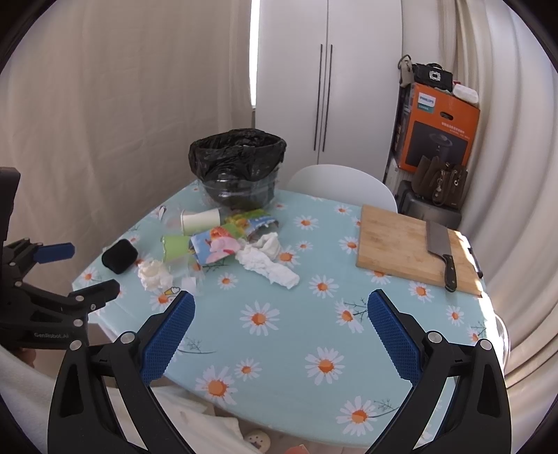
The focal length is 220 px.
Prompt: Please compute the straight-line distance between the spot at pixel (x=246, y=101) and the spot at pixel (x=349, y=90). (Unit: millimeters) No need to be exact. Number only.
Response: 704

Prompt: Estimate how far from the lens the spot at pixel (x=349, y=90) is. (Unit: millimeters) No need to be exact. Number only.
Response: 1111

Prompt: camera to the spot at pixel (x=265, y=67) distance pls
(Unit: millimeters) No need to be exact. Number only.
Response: 1188

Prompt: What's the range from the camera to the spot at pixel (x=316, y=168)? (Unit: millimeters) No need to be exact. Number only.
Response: 719

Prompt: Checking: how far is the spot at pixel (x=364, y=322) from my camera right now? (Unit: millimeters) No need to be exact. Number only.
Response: 322

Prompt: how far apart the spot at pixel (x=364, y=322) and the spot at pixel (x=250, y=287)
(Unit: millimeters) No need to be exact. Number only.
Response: 213

